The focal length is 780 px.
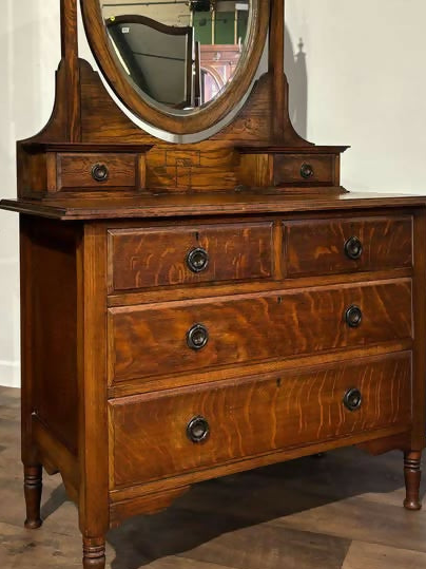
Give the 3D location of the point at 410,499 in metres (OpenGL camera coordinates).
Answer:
(0.58, -0.63, -2.39)

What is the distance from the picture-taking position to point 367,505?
242cm

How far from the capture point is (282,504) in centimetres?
244

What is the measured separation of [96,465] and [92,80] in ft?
3.46

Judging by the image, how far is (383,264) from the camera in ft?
7.20

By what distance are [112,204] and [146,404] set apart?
47cm

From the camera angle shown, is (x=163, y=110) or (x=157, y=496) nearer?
(x=157, y=496)

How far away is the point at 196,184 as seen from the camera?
2.36 meters

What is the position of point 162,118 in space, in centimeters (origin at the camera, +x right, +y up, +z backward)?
(-15, 49, -230)

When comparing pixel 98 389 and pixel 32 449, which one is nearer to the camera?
pixel 98 389

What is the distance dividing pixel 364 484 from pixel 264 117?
3.97 ft

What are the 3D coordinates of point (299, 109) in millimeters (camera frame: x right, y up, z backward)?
(341, 686, -3020)

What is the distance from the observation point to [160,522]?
91.5 inches

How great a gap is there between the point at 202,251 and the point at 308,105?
1.35 metres

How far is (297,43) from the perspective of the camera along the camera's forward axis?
2982 millimetres

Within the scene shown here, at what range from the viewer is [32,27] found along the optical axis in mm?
3341

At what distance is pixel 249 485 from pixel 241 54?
137 centimetres

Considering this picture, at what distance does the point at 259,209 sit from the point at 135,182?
0.45 meters

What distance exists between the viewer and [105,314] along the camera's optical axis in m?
1.79

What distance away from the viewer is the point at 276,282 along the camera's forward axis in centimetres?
202
